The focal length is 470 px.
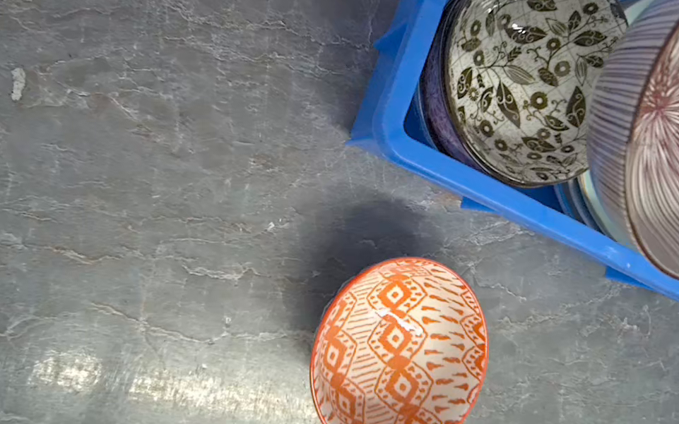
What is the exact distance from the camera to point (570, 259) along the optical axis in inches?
15.57

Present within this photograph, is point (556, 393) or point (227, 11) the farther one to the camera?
point (556, 393)

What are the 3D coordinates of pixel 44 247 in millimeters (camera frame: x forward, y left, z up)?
(282, 170, -19)

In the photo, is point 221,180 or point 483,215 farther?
point 483,215

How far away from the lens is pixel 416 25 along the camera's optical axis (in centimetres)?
23.4

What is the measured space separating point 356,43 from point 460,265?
172 millimetres

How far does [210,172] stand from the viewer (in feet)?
1.002

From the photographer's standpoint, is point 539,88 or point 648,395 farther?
point 648,395

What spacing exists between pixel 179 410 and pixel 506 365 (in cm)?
24.7

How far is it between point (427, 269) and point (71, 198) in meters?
0.217

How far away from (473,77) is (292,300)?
18.2 centimetres

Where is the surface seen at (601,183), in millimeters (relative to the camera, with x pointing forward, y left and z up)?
(176, -98, 10)

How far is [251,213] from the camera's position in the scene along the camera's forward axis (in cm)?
31.5

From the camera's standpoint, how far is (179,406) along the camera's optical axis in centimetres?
31.1

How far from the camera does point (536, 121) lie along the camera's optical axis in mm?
304

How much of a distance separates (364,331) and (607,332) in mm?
231

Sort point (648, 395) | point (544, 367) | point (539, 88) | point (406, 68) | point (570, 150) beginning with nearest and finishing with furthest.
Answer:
point (406, 68) → point (570, 150) → point (539, 88) → point (544, 367) → point (648, 395)

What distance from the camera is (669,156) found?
20.7 centimetres

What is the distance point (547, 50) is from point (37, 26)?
0.305 meters

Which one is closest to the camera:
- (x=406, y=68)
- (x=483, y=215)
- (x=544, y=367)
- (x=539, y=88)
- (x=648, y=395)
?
(x=406, y=68)

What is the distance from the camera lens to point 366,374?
0.333m

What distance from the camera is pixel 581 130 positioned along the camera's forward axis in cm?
28.6

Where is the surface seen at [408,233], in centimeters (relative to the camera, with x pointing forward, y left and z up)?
(35.0, -5.2, -1.4)
